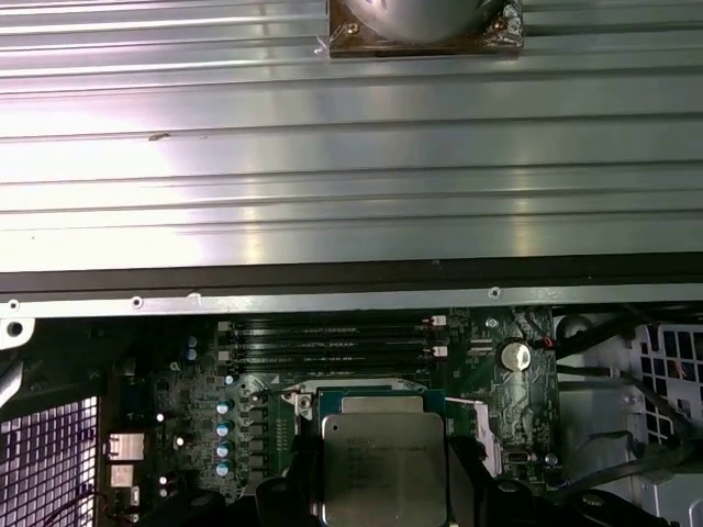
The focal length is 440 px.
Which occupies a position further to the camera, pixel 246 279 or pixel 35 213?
pixel 35 213

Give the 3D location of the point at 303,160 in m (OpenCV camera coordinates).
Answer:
(-0.038, -0.089, 0.354)

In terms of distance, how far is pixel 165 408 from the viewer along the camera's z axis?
1.016 feet

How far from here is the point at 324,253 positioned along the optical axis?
13.64 inches

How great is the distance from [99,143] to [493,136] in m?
0.328

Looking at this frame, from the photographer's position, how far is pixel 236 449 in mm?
305

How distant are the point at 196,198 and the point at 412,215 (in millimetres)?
176

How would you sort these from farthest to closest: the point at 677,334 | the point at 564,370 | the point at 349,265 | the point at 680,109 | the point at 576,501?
1. the point at 680,109
2. the point at 564,370
3. the point at 677,334
4. the point at 349,265
5. the point at 576,501

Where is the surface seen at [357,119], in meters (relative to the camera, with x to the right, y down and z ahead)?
(0.006, -0.123, 0.356)

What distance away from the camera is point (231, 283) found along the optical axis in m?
0.167

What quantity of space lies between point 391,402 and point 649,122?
0.341 meters

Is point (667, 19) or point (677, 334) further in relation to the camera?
point (667, 19)

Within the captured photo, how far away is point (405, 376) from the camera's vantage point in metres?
0.307

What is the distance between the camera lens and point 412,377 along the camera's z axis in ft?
1.006

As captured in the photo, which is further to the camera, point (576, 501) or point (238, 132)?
point (238, 132)

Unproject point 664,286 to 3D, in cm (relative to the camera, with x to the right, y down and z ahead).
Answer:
(11.8, 0.6, 16.2)

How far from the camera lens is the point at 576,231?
1.119ft

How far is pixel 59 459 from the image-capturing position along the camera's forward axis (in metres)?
0.240

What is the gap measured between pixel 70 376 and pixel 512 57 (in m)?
0.387

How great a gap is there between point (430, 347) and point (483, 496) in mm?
196

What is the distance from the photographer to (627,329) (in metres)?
0.314

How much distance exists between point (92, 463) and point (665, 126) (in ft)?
1.582

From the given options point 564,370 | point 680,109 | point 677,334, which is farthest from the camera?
point 680,109
